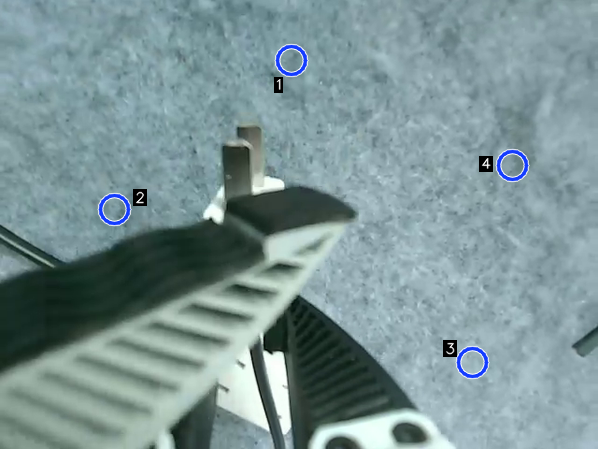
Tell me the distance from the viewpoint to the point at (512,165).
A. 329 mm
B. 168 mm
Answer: B
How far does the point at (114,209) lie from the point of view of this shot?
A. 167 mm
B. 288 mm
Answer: A
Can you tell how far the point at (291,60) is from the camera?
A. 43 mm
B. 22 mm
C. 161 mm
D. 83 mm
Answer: C
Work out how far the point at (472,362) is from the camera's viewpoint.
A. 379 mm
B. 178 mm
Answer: B
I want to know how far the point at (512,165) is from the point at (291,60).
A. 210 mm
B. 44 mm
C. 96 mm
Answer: C
